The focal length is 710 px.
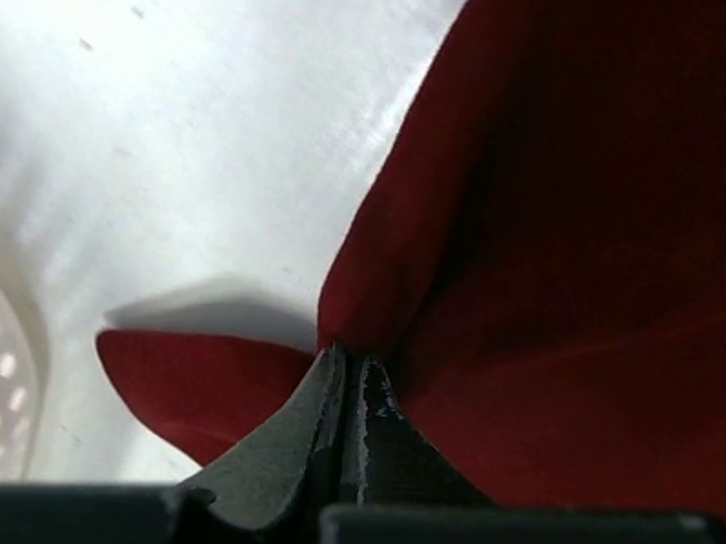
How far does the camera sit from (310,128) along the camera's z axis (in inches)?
5.64

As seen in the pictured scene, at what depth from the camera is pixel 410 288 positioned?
5.86 inches

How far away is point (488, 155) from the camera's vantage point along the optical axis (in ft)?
0.44

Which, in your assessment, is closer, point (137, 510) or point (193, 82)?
point (137, 510)

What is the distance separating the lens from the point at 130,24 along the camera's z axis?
14.5 cm

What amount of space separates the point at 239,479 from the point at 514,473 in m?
0.10

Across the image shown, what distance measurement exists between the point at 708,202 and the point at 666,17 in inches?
1.33

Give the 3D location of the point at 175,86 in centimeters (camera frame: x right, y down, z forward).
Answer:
(-3.9, -3.8, 14.9)

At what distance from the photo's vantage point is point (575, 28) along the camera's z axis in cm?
11.9

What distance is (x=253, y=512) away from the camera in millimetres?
69

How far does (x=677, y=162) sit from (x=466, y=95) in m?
0.04

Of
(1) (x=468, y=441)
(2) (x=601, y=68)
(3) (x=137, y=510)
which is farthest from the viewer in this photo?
(1) (x=468, y=441)

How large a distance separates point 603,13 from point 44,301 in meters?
0.15

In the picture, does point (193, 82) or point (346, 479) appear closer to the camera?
point (346, 479)

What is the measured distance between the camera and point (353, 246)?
15.1 centimetres

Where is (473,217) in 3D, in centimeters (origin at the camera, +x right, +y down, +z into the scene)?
(2.2, -1.1, 14.1)

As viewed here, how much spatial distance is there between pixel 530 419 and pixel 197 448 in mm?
93

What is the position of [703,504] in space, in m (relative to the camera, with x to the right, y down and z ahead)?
(0.077, 0.052, 0.156)

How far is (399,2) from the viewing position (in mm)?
126

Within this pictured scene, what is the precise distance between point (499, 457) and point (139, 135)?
0.11 metres

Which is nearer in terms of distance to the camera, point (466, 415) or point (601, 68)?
point (601, 68)

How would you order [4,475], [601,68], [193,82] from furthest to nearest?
1. [4,475]
2. [193,82]
3. [601,68]

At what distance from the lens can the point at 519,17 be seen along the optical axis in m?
0.12
